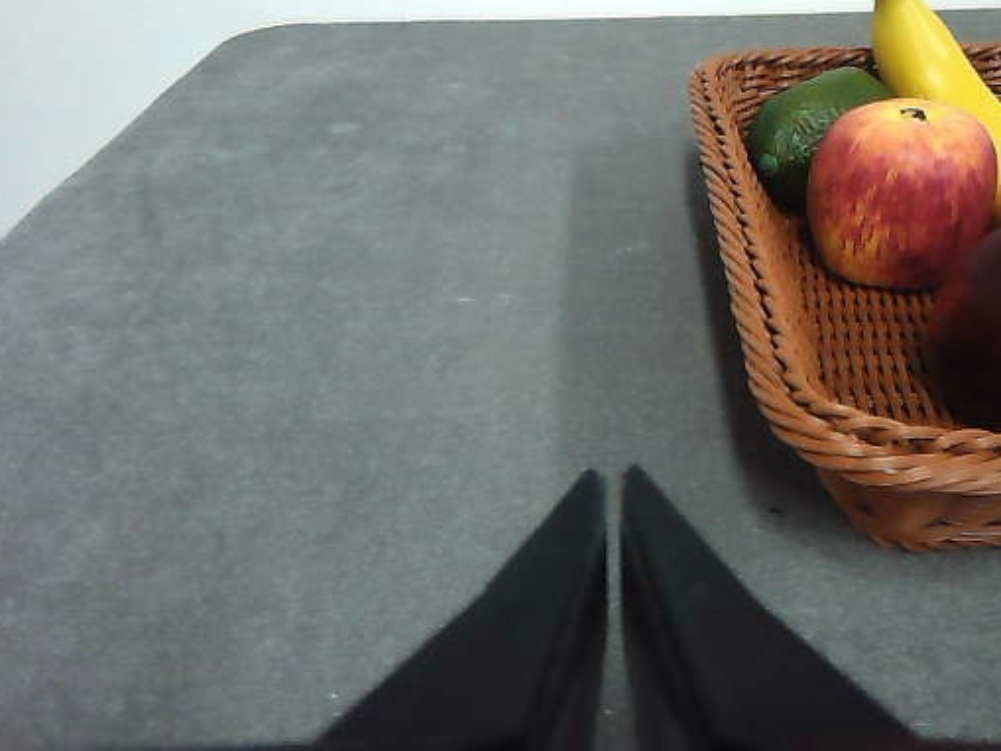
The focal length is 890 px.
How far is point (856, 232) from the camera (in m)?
0.34
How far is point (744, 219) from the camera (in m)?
0.30
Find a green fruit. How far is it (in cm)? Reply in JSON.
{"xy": [793, 120], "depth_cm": 38.9}
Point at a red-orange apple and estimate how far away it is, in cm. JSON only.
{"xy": [903, 175], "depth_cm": 31.9}
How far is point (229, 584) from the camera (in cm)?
25.3
